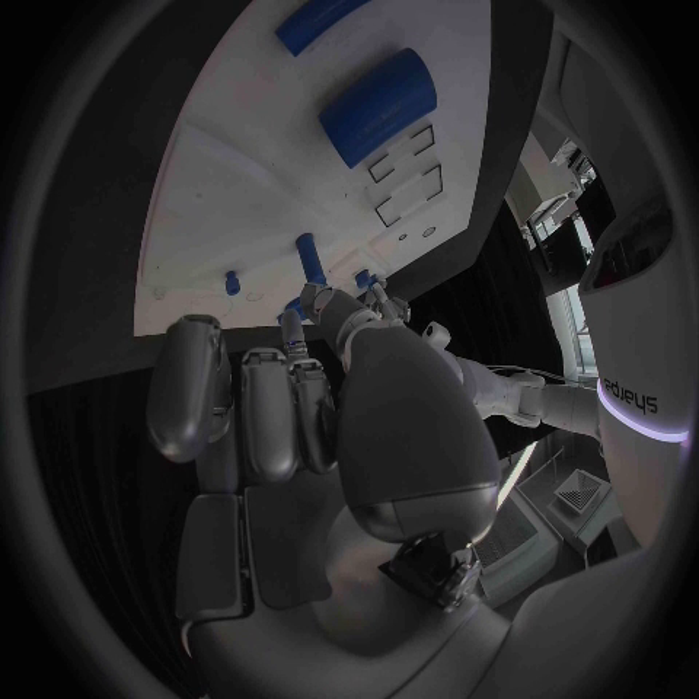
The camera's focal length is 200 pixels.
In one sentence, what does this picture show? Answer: A wide-angle view past a robotic hand's grey fingers shows a white board with blue pieces on it, with part of a white robot at the right.
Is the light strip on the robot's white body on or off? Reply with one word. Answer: On
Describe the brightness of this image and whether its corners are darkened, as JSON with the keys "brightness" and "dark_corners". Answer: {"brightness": "dim", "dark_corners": true}
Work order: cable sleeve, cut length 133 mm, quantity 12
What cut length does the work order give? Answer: 133 mm
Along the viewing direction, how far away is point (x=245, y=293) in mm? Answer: 218 mm
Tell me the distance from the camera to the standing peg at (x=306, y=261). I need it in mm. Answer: 162 mm
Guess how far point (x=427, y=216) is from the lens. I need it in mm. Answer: 223 mm
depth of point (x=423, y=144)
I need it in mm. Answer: 112 mm
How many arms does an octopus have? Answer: Eight arms
